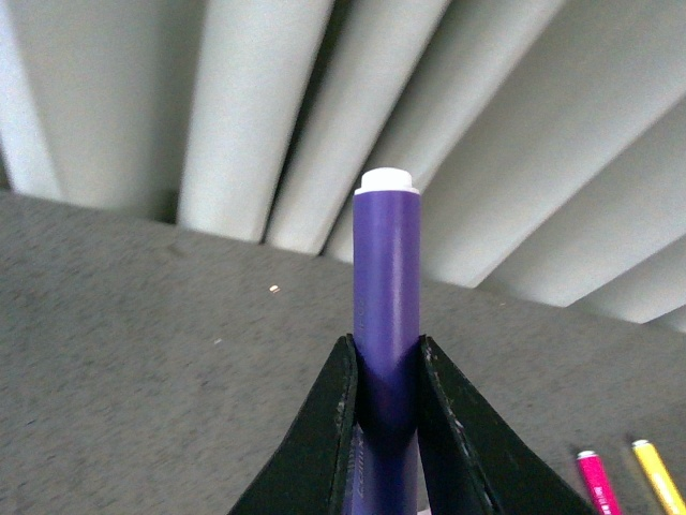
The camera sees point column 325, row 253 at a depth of 42 centimeters.
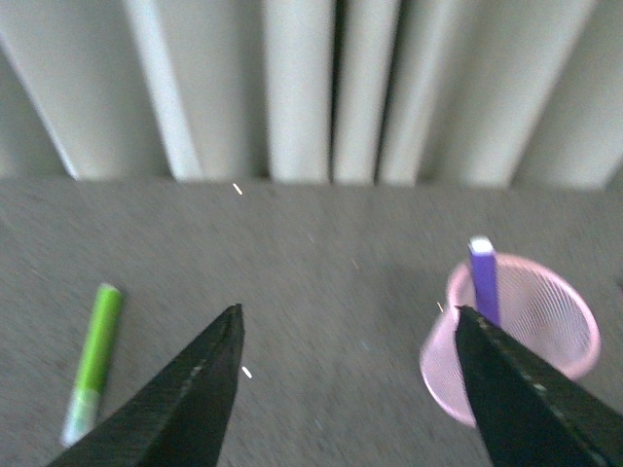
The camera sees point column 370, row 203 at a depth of 49 centimeters.
